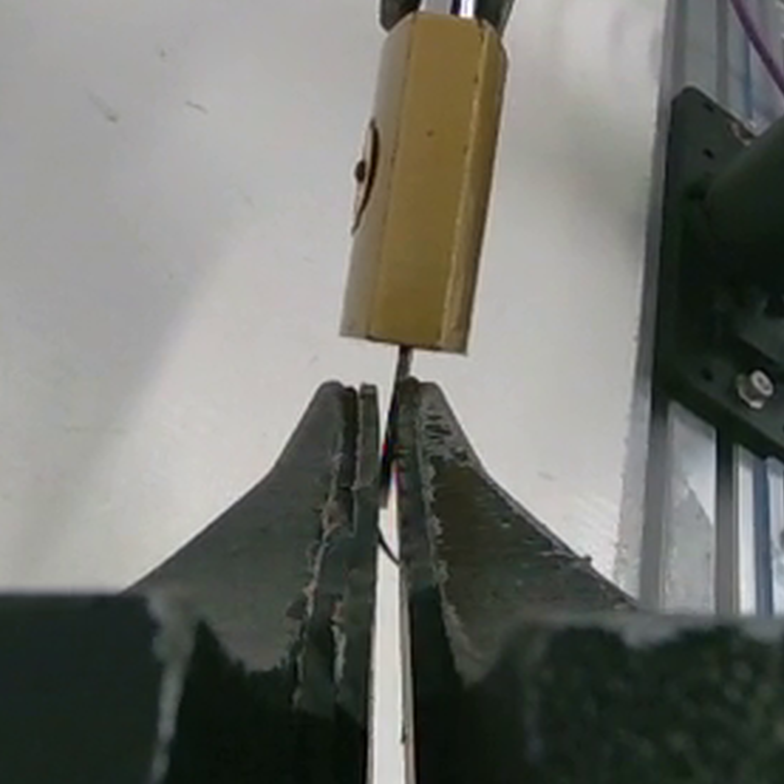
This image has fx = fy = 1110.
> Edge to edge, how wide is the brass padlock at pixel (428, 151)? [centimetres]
1.6
